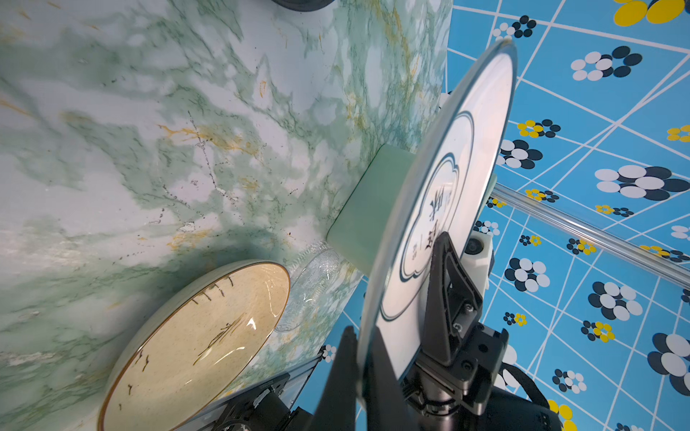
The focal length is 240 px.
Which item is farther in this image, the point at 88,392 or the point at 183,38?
the point at 88,392

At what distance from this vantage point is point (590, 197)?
25.70 inches

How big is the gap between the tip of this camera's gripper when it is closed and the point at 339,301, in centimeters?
61.2

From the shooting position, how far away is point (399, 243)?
71mm

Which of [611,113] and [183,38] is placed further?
[611,113]

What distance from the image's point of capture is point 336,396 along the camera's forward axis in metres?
0.061

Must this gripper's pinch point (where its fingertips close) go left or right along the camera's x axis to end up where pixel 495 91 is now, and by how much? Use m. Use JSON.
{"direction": "right", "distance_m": 0.068}

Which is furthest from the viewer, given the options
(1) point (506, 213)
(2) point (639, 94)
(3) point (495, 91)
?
(1) point (506, 213)

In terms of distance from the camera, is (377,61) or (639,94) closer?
(377,61)

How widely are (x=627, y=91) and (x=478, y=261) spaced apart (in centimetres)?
46.9

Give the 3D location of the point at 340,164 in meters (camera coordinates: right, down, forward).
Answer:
(-0.027, -0.049, 0.349)

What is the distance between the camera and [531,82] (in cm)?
50.9

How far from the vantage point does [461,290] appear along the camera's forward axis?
7.46 inches

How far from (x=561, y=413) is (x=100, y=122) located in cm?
96.7

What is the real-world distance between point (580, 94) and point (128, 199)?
69.1cm

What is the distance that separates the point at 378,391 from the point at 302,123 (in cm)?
22.9

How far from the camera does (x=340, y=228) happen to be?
1.339 feet

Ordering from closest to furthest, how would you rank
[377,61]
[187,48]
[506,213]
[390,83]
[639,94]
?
[187,48]
[377,61]
[390,83]
[639,94]
[506,213]

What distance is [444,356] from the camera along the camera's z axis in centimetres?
16.3

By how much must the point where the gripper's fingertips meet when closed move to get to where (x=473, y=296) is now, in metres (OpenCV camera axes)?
(0.090, 0.020, 0.095)

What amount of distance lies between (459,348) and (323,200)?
0.240 m

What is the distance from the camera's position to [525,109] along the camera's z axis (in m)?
0.566

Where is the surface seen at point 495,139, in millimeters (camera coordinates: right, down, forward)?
(90, -38, 162)

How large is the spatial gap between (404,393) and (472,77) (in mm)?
235

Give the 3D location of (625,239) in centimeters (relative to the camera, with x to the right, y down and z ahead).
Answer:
(75.9, 10.8, 69.1)

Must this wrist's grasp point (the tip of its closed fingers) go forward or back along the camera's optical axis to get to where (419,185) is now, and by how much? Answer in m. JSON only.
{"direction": "back", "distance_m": 0.023}

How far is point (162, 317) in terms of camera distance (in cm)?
17.6
